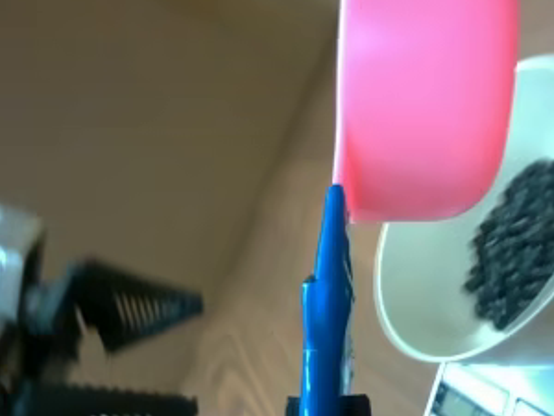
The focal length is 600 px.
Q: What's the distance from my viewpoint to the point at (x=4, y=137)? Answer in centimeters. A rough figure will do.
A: Estimated at 97 centimeters.
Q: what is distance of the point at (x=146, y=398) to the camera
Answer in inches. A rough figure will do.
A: The depth is 11 inches.
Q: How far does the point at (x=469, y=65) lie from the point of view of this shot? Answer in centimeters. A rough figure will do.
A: Somewhere near 12 centimeters.
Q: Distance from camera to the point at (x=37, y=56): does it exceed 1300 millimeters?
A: no
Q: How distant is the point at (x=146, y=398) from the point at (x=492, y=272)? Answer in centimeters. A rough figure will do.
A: Looks like 21 centimeters.
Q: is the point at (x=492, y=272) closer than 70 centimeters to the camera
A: yes
